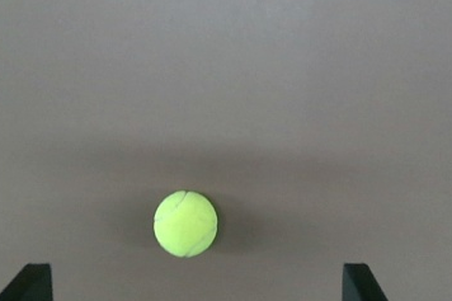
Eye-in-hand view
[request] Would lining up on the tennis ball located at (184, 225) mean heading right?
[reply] no
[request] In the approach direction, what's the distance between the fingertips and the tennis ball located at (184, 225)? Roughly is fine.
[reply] 0.32 meters along the approach axis.
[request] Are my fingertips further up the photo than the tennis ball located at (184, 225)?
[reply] No.
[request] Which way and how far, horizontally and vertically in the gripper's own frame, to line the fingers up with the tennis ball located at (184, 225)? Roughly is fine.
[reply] The gripper should go 0.04 meters to the left and 0.11 meters down.
